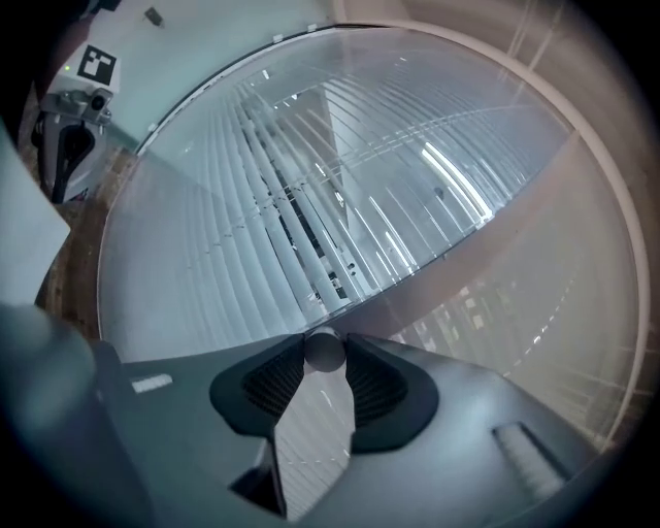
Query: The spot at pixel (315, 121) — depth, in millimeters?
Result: 186mm
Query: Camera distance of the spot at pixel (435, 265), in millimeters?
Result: 107mm
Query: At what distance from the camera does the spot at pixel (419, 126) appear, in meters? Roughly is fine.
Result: 0.15m
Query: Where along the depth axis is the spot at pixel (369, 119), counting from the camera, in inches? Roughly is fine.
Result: 7in
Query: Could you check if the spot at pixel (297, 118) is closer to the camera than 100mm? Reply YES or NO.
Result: NO
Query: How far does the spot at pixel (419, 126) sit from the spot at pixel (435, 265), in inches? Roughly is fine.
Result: 8in
